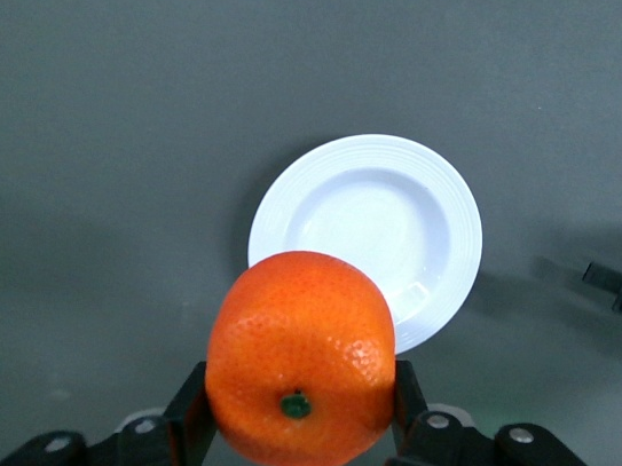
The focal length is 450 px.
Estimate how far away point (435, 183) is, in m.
0.414
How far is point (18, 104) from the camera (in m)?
0.367
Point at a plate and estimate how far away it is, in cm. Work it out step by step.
Position in the image: (377, 202)
Edges: (282, 172), (471, 285)
Apparent size = √((471 - 282)² + (285 - 172)²) = 220 px
Real size ≈ 21.4 cm
Distance from the camera = focal length · real size / apparent size = 450 · 21.4 / 220 = 43.8 cm
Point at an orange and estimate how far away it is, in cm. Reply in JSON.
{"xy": [300, 370], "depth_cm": 12.1}
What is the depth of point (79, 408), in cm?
44.4
